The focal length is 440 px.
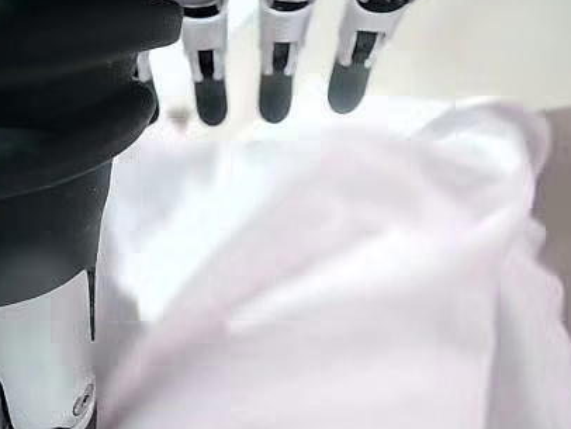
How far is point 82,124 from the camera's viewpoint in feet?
0.166

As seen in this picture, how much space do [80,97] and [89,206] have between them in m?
0.016

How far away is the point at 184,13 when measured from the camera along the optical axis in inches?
4.80

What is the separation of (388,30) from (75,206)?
122 mm

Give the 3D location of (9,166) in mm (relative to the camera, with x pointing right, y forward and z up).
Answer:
(-30, 45, 5)

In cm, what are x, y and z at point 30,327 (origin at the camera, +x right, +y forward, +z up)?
(-3.9, 6.2, -1.7)

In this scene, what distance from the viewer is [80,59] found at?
0.155 ft

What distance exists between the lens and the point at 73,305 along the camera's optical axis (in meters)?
0.066

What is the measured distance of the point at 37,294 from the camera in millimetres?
59

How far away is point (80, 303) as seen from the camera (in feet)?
0.222

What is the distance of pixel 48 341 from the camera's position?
66 millimetres

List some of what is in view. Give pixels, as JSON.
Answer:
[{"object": "white cloth", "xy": [343, 335]}]

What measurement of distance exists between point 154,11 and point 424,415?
11.0cm

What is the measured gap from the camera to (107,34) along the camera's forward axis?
0.161ft
